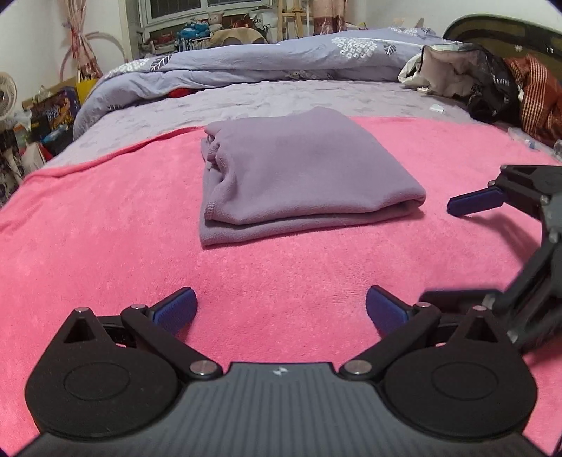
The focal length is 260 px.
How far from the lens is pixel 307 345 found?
0.119 m

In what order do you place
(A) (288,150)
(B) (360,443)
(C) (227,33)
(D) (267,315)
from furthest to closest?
(C) (227,33)
(A) (288,150)
(D) (267,315)
(B) (360,443)

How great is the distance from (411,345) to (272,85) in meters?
0.877

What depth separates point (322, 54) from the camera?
81.8cm

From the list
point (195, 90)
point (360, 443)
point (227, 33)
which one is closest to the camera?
point (360, 443)

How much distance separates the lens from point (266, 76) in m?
0.840

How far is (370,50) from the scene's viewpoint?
820 mm

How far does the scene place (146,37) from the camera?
198.6 cm

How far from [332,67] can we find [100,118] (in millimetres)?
883

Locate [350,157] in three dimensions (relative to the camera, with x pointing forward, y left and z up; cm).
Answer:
(21.3, -5.8, 6.2)

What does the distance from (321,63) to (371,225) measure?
898 mm

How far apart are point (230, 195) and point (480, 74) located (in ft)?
3.019

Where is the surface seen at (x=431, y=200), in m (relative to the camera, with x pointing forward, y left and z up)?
(0.210, -0.134, 0.027)

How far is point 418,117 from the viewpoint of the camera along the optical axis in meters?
0.516

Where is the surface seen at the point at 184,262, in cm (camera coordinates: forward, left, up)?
(16.7, 6.5, -2.2)

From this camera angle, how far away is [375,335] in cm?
12.0

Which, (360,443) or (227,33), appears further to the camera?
(227,33)

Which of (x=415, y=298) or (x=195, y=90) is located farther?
(x=195, y=90)

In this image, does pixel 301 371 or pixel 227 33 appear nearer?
pixel 301 371

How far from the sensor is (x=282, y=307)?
137 millimetres

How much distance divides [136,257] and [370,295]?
161 mm

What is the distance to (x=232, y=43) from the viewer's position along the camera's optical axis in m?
1.373

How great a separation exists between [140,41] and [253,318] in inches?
118.39
